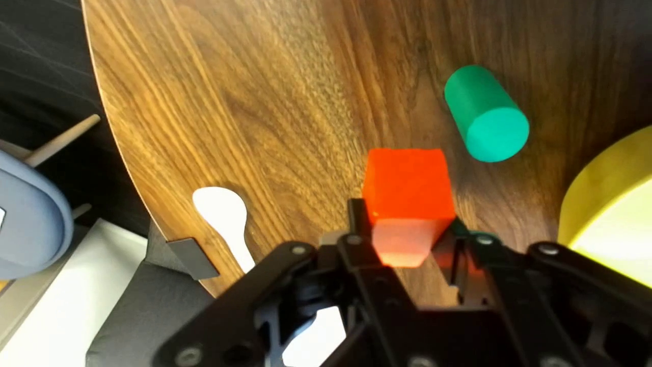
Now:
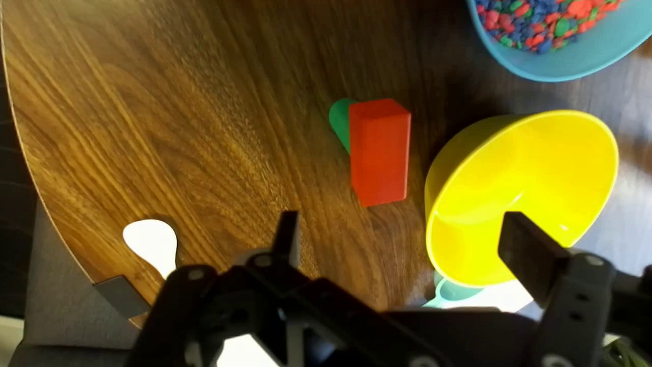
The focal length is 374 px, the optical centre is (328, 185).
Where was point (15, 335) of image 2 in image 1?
[139, 249]
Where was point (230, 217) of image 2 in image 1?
[306, 198]
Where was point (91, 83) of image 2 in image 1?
[165, 27]
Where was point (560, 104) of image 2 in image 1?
out of view
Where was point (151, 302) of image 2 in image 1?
[219, 268]
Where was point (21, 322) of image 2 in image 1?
[145, 241]
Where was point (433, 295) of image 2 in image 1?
hidden
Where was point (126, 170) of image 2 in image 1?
[199, 130]
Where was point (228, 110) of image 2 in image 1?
[315, 71]
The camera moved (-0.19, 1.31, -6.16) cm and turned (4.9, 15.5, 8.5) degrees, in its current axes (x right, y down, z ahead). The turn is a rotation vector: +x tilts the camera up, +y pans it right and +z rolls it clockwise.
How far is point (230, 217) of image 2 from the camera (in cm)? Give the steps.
Match in image 1: (306, 198)
Lens distortion: small
Without the rotation = (306, 198) rotated by (-4.9, -15.5, -8.5) degrees = (205, 243)
Parallax in y = 243 - 217 = 26 px
Pixels from centre = 243 - 185 = 58 px
Depth = (focal length · move down - pixels from centre · move ahead) / parallax = (374 · 1.31 - 58 · (-6.16)) / 26 = (489.94 - (-357.28)) / 26 = 847.22 / 26 = 32.6 cm
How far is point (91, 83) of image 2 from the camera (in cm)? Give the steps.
Match in image 1: (165, 27)
Lens distortion: small
Without the rotation = (165, 27) rotated by (-4.9, -15.5, -8.5) degrees = (9, 76)
Parallax in x = 9 - 91 = -82 px
Pixels from centre = 9 - 328 = -319 px
Depth = (focal length · move right - pixels from centre · move ahead) / parallax = (374 · (-0.19) - (-319) · (-6.16)) / (-82) = (-71.06 - 1965.04) / (-82) = -2036.1 / (-82) = 24.8 cm
